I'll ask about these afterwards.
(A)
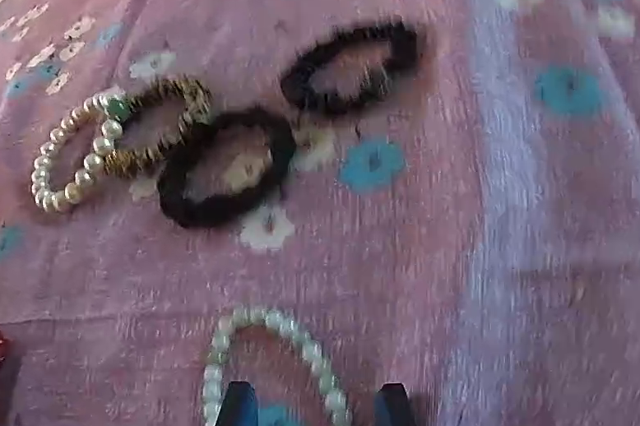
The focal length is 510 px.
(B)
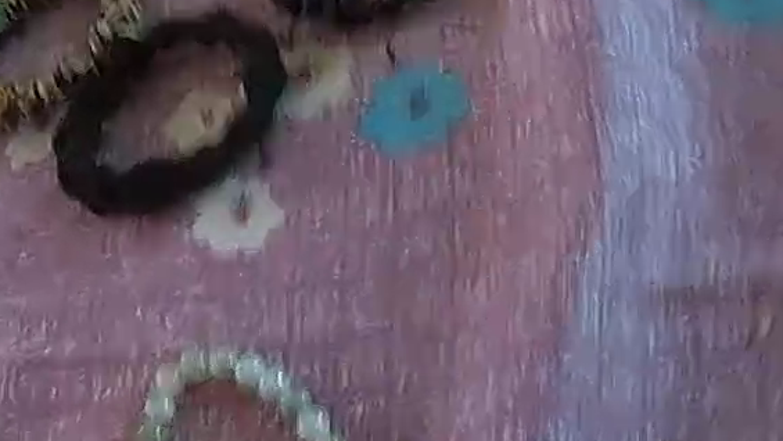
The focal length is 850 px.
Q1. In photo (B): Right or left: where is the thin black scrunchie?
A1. left

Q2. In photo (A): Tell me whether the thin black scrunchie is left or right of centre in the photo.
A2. left

